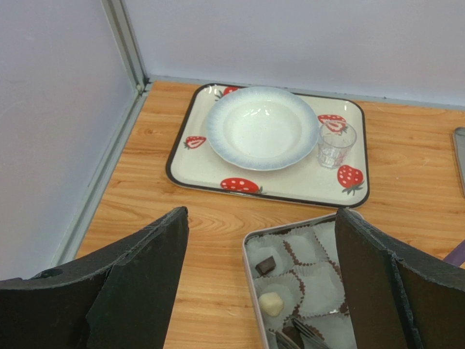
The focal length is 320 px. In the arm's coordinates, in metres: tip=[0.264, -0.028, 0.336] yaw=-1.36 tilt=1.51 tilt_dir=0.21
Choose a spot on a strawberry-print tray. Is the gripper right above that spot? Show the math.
Strawberry-print tray: pixel (304, 183)
Going straight down, the gripper lands at: (251, 339)
Offset right in the picture ≈ 0.086 m
Offset up in the picture ≈ 0.250 m
Picture right, in the arm's axes = (cos(yaw), sin(yaw)) = (cos(-1.36), sin(-1.36)) = (0.209, -0.978)
Picture up, in the arm's axes = (-sin(yaw), cos(yaw)) = (0.978, 0.209)
Move = offset right · picture right + offset up · picture up = 0.086 · (0.209, -0.978) + 0.250 · (0.978, 0.209) = (0.262, -0.032) m
Target = tip + move = (0.264, -0.028) + (0.262, -0.032) = (0.526, -0.060) m
Distance to move = √(0.262² + (-0.032)²) = 0.264 m
Lined up (within 0.02 m)? 0.264 ≥ 0.02, so no
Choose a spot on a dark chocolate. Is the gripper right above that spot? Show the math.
Dark chocolate: pixel (266, 265)
Going straight down, the gripper lands at: (251, 339)
Offset right in the picture ≈ 0.018 m
Offset up in the picture ≈ 0.092 m
Picture right, in the arm's axes = (cos(yaw), sin(yaw)) = (cos(-1.36), sin(-1.36)) = (0.209, -0.978)
Picture up, in the arm's axes = (-sin(yaw), cos(yaw)) = (0.978, 0.209)
Move = offset right · picture right + offset up · picture up = 0.018 · (0.209, -0.978) + 0.092 · (0.978, 0.209) = (0.094, 0.002) m
Target = tip + move = (0.264, -0.028) + (0.094, 0.002) = (0.358, -0.026) m
Distance to move = √(0.094² + 0.002²) = 0.094 m
Lined up (within 0.02 m)? 0.094 ≥ 0.02, so no
